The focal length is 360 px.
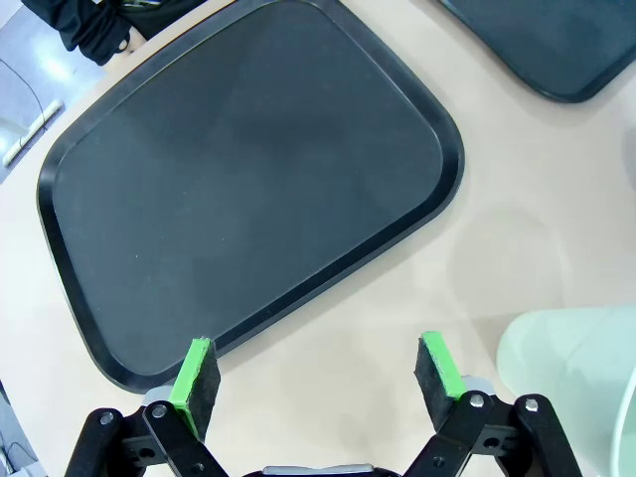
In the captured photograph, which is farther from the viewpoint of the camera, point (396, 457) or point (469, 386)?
point (396, 457)

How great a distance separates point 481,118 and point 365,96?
0.096 metres

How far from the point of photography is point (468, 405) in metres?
0.088

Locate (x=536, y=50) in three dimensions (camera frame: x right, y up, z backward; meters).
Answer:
(0.203, 0.182, -0.255)

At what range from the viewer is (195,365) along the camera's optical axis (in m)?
0.114

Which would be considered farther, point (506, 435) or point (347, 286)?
point (347, 286)

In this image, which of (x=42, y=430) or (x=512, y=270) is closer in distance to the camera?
(x=512, y=270)

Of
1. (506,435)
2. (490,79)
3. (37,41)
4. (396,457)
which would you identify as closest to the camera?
(506,435)

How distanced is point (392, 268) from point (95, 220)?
0.258m

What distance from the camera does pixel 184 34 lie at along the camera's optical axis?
0.931 ft

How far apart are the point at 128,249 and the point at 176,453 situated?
0.786 ft

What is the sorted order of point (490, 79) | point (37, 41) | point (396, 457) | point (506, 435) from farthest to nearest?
point (37, 41)
point (490, 79)
point (396, 457)
point (506, 435)

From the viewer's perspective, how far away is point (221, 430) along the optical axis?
25.0 cm

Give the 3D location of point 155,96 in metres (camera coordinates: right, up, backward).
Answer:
(-0.150, 0.138, -0.290)

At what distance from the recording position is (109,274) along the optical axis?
274 mm

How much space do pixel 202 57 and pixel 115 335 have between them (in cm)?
26.0

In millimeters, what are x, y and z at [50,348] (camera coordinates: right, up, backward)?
(-265, -102, -276)

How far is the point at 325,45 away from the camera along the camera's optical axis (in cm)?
27.7

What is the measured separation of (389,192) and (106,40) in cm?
41.7

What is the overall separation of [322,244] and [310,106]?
0.363 feet

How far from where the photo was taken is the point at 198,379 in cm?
11.1

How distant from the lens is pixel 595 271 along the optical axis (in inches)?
9.13

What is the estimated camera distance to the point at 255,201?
0.266 metres
